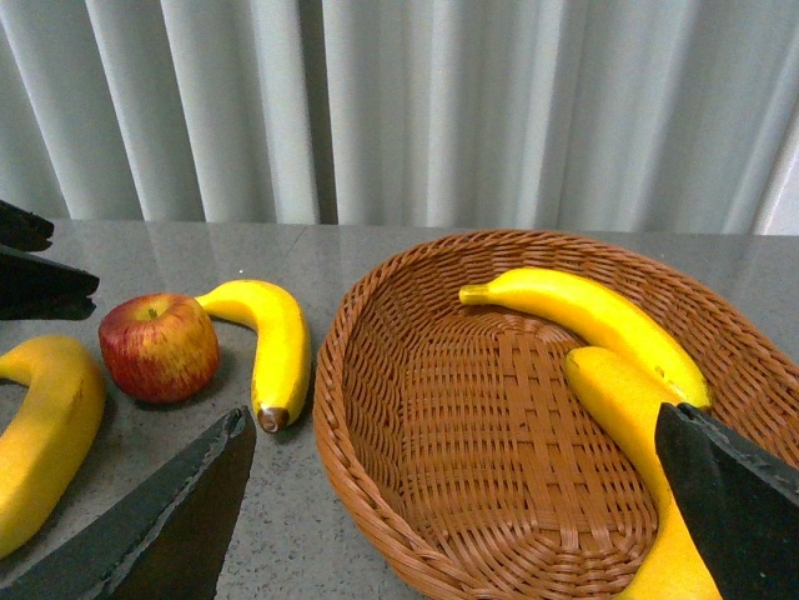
which one's farther from the fingertips, the wicker basket near (465, 456) or the apple?
The apple

In terms of horizontal position, does the banana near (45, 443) sit left of the gripper? Reply YES or NO.
YES

In the displayed image, does the banana lie down or up relative to the apple?
Down

